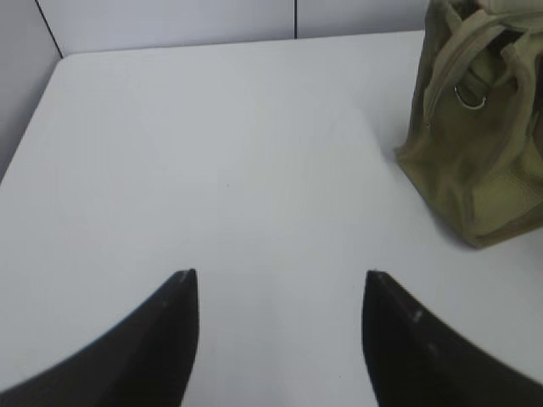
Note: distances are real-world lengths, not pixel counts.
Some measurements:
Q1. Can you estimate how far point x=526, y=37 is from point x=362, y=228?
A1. 8.8 inches

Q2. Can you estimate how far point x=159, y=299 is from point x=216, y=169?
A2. 16.5 inches

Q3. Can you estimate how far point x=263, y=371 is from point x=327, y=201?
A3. 7.7 inches

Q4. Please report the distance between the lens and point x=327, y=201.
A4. 18.5 inches

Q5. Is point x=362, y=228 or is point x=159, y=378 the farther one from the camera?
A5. point x=362, y=228

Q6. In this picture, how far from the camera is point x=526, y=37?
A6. 12.0 inches

